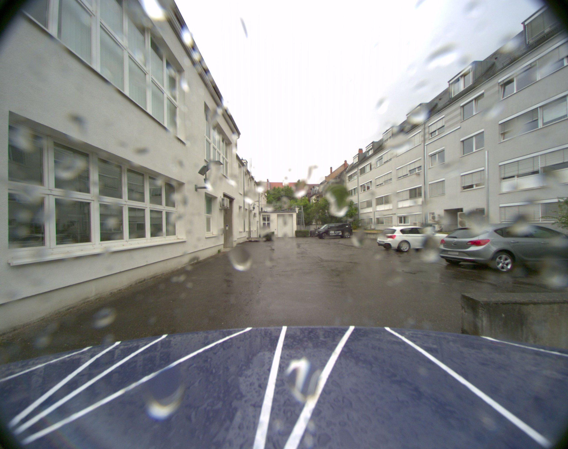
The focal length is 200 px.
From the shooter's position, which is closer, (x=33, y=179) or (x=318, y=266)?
(x=33, y=179)

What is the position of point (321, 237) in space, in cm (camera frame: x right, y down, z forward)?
(448, 131, 2487)

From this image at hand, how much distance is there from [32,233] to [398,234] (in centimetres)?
1328

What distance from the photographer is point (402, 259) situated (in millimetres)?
11066

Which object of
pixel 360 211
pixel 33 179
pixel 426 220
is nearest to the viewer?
pixel 33 179

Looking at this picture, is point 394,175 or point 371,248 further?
point 394,175

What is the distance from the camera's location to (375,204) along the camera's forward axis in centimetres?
3170

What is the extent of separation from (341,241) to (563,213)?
13379 mm

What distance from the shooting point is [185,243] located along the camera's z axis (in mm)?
7576

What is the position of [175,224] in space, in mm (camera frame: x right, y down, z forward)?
(-4086, -88, 7423)

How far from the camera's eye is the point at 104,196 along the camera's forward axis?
8.29 m

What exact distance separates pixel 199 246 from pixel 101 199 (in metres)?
4.57

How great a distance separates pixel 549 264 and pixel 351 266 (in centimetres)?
572

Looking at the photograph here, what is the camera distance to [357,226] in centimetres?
3489

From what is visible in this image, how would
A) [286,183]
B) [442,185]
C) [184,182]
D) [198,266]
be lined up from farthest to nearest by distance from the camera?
1. [286,183]
2. [442,185]
3. [198,266]
4. [184,182]

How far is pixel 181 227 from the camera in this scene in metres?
7.44

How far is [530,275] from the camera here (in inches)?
242

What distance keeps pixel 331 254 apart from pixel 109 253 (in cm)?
952

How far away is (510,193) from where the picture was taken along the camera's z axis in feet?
46.3

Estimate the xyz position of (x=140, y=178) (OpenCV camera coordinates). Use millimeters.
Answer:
(-4178, -1396, 5777)

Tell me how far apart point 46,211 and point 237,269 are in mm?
5175

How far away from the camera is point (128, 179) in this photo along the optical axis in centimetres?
563

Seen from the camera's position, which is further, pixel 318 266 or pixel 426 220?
pixel 426 220
